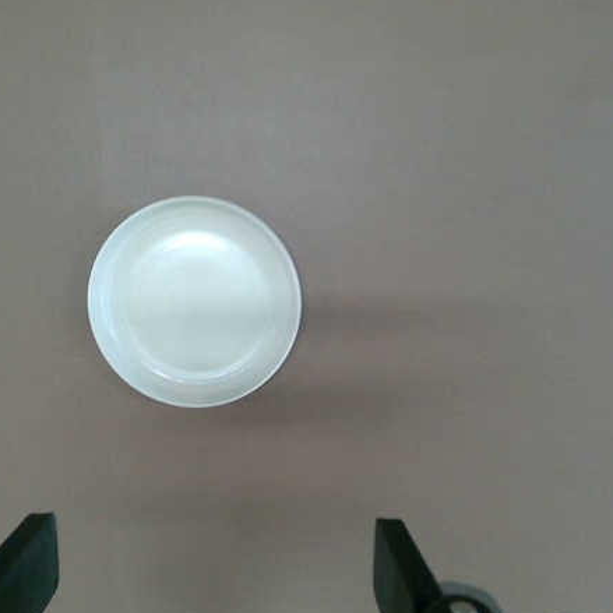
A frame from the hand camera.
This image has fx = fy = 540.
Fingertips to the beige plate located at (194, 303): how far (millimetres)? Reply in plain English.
The beige plate lies roughly 373 mm from the fingertips.

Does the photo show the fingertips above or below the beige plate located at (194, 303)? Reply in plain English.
The fingertips appear below the beige plate located at (194, 303) in the photo.

